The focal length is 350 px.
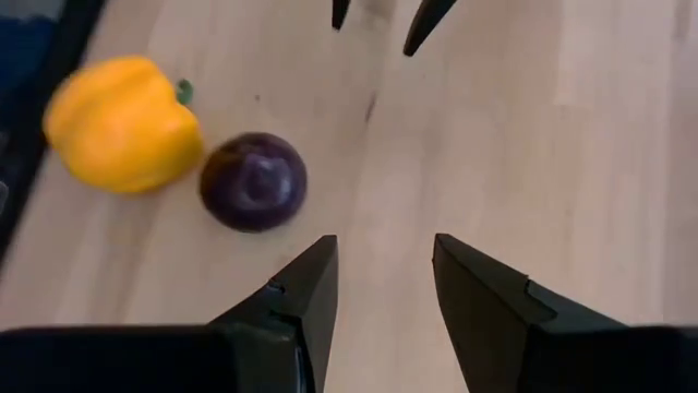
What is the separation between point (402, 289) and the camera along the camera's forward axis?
25.4 cm

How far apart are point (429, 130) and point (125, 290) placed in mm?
251

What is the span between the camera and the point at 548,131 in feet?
0.925

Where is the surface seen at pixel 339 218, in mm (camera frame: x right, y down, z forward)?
(-5, 17, 261)

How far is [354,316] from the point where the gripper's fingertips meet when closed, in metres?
0.155

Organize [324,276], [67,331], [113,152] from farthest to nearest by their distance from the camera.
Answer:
[113,152] > [324,276] > [67,331]

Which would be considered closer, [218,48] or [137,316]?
[137,316]

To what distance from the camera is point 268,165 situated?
0.218m

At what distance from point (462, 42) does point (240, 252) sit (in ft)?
0.808

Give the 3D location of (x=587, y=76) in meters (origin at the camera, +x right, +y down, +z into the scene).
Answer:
(0.202, -0.100, 0.293)

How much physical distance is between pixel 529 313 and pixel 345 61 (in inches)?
10.32

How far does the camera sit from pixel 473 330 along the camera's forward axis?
0.258ft

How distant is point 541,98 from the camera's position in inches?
11.32

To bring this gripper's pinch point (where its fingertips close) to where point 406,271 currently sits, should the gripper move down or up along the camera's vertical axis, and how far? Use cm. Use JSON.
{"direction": "down", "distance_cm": 3.6}

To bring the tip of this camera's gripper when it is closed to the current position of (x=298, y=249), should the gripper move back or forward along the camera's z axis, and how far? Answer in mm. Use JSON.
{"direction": "forward", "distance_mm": 146}

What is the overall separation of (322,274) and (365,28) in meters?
0.269

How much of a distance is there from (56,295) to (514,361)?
29.7 cm

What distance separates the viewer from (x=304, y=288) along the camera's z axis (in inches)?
2.75

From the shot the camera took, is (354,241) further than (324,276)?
Yes

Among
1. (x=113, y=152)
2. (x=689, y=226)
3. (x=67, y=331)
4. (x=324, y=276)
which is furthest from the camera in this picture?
(x=689, y=226)

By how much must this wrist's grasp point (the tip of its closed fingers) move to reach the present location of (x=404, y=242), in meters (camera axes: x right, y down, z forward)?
(0.032, 0.016, 0.151)

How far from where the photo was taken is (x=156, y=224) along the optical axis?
0.837 feet

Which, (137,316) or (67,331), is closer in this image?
(67,331)

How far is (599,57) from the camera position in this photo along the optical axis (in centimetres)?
29.7

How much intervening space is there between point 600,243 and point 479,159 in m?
0.111

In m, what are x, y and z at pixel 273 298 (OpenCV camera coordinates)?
(-0.014, 0.019, 0.066)

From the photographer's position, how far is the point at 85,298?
244 millimetres
